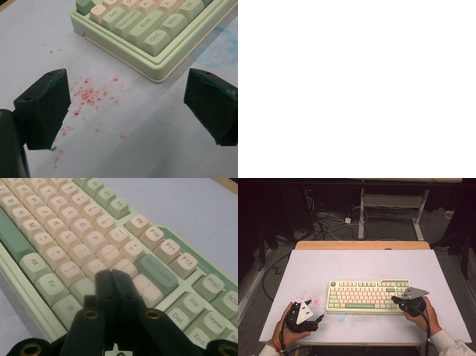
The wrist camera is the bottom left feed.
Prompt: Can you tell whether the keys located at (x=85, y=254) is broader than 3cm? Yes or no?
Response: no

